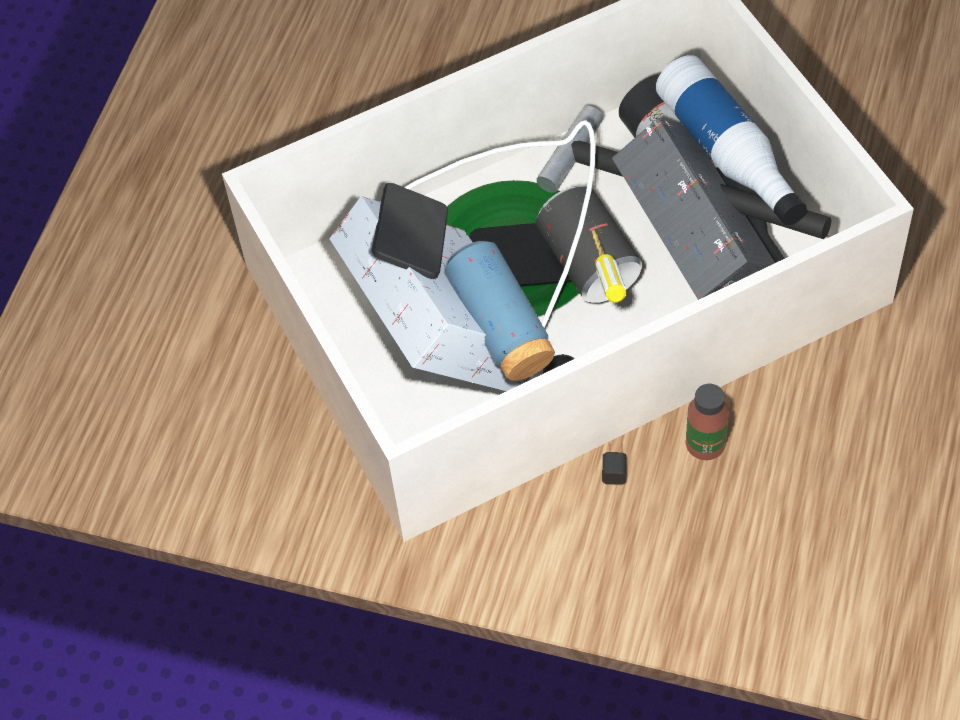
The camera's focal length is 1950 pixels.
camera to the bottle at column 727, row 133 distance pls roughly 2.07 m
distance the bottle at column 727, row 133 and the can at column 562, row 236 roughly 0.21 m
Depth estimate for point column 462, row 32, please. roughly 2.38 m
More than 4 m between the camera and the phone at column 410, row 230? no
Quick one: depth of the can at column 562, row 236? roughly 2.07 m
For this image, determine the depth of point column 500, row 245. roughly 2.16 m
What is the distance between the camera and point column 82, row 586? roughly 2.74 m
